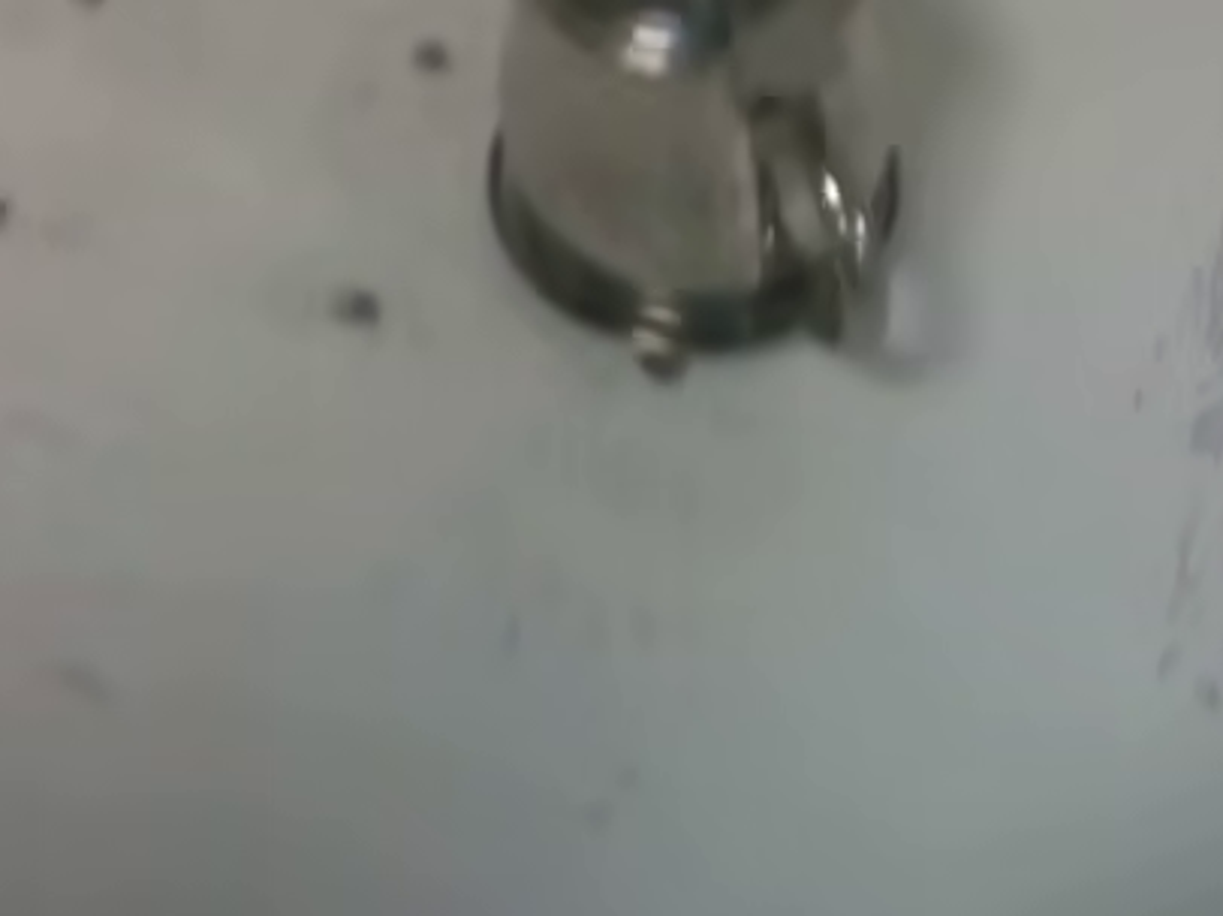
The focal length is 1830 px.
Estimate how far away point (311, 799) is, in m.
0.371
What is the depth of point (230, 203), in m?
0.422
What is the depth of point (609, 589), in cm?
39.0
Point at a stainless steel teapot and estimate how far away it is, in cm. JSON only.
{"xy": [691, 188], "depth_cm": 36.6}
